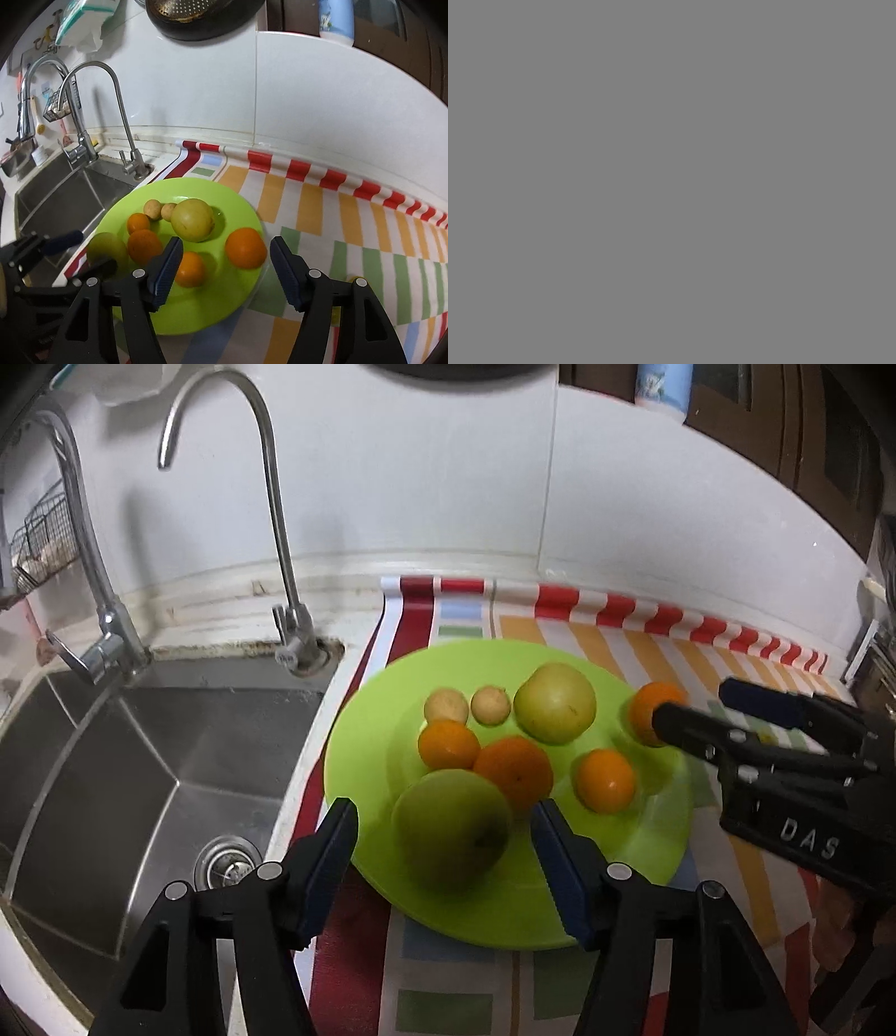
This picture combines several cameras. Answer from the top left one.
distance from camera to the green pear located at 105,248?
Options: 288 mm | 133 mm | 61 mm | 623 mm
133 mm
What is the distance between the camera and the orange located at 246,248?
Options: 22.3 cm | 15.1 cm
15.1 cm
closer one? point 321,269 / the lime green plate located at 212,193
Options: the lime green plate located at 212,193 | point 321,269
point 321,269
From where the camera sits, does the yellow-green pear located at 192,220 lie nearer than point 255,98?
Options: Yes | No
Yes
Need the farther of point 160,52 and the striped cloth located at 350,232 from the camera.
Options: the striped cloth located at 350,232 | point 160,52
point 160,52
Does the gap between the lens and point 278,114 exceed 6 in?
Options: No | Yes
Yes
